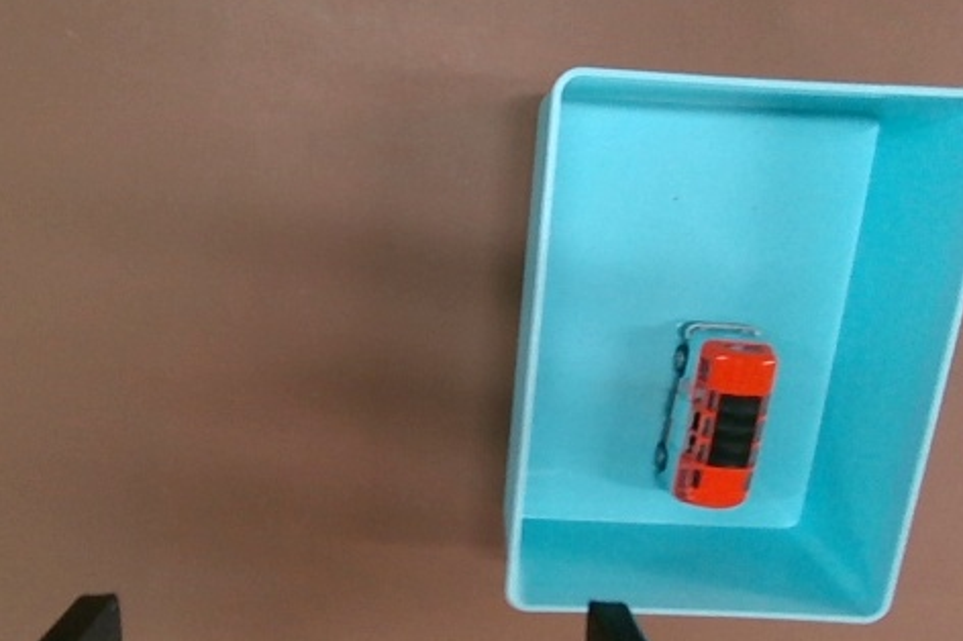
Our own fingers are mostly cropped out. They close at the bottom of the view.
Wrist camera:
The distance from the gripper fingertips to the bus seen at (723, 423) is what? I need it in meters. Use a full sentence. The gap from the gripper tips to the bus seen at (723, 423) is around 0.399 meters.
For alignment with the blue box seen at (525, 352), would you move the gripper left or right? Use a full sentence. Aligning the TCP with the blue box seen at (525, 352) requires a shift to the right.
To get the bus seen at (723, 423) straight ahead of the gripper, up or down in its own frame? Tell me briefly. Move down.
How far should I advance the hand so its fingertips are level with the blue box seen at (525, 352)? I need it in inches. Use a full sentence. Moving straight along its axis, the tool tip reaches the level of the blue box seen at (525, 352) after 12.3 inches.
